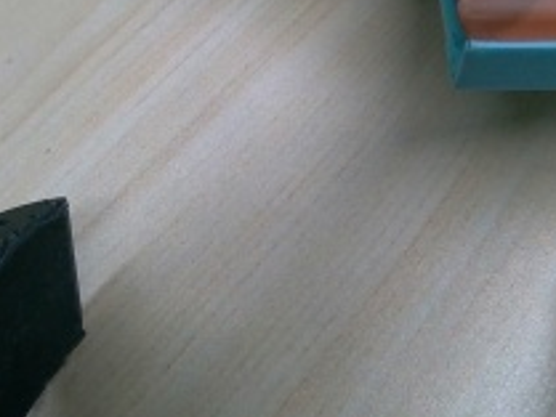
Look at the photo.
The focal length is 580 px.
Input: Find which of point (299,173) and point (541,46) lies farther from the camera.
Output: point (299,173)
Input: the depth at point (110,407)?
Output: 3.7 in
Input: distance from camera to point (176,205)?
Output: 4.3 in
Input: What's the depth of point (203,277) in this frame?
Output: 4.0 in
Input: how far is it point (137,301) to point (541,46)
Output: 3.0 in
